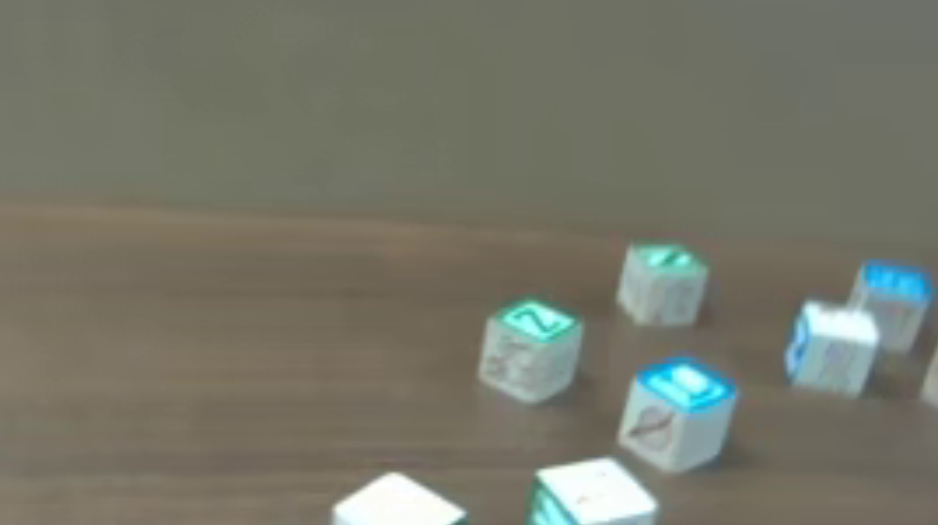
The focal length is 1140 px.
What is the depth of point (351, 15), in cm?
57.2
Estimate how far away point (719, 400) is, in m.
0.44
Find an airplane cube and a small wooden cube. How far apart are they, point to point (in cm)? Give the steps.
Airplane cube: at (684, 397), depth ≈ 43.4 cm
Small wooden cube: at (530, 358), depth ≈ 46.7 cm
Offset across the image ≈ 5.7 cm
Depth offset = 46.7 − 43.4 = 3.3 cm
Distance = √(offset across the image² + depth offset²) = √(5.7² + 3.3²) = 6.6 cm
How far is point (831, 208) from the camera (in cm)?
65.6
